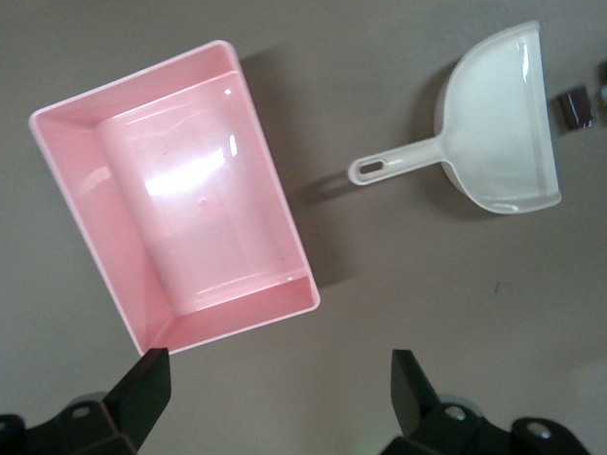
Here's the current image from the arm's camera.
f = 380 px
- Where along the depth axis is the spot at (307, 208), counting from the camera?
a. 917 millimeters b. 537 millimeters
- b
- Please determine how far apart the spot at (303, 243) and the spot at (307, 208) are.
a. 50 millimeters b. 97 millimeters
- a
- What distance is the spot at (188, 326) from the camera at?
a. 1306 millimeters b. 525 millimeters c. 332 millimeters d. 828 millimeters
- b
- Estimate depth: the spot at (303, 243).
a. 546 millimeters b. 1186 millimeters c. 2576 millimeters
- a
- How far away from the viewer does the spot at (586, 63) sit?
a. 497 millimeters b. 326 millimeters c. 757 millimeters
- a
- Looking at this photo, what's the depth of the spot at (474, 303)?
a. 303 millimeters b. 562 millimeters c. 163 millimeters d. 1044 millimeters
- b
- distance from the spot at (555, 152) to the spot at (474, 303)?
a. 98 millimeters b. 379 millimeters c. 242 millimeters d. 154 millimeters
- c
